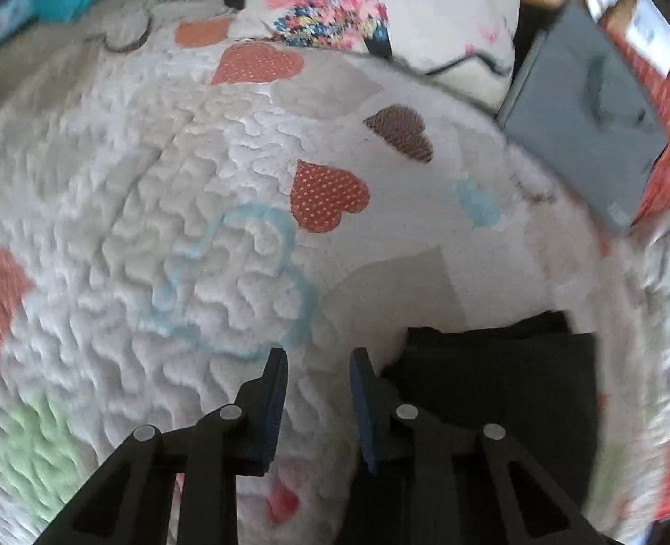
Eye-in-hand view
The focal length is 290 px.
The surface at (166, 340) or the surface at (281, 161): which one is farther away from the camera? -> the surface at (281, 161)
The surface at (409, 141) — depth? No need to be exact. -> around 25 cm
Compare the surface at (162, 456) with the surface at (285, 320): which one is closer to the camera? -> the surface at (162, 456)
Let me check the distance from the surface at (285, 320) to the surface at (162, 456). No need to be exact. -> around 10 cm
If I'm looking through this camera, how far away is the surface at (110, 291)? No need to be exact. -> around 12 cm
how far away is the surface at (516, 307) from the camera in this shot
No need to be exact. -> around 20 cm
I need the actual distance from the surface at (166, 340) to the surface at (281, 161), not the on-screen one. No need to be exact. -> around 14 cm
